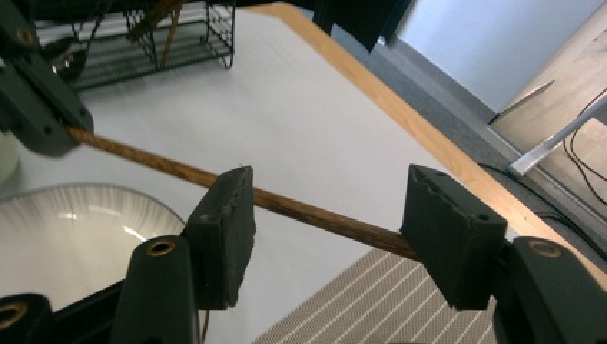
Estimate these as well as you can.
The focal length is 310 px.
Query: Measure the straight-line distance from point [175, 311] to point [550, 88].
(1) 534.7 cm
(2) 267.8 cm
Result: (2)
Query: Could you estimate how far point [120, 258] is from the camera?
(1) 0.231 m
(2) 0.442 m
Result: (1)
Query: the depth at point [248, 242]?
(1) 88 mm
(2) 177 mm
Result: (1)
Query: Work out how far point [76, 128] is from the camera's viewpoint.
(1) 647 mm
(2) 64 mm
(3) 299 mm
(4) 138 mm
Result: (4)
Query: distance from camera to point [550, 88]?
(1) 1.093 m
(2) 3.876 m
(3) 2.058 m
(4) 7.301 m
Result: (3)
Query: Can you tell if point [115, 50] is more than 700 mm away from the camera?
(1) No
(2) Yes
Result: (1)
